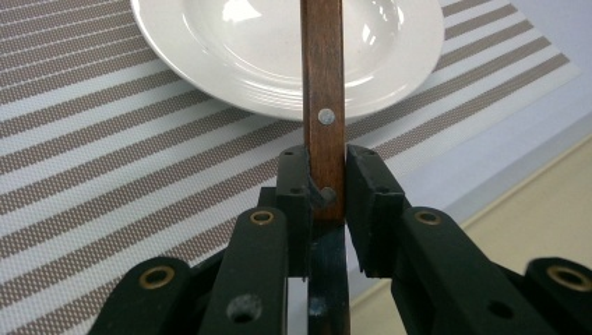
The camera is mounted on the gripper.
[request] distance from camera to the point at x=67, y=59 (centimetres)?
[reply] 20 centimetres
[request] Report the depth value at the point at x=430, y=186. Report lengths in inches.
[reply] 8 inches
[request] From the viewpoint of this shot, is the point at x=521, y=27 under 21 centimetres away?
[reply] no
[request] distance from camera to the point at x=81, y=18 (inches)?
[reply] 8 inches
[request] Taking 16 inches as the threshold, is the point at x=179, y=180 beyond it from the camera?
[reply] no
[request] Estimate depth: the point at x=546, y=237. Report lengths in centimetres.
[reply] 20 centimetres
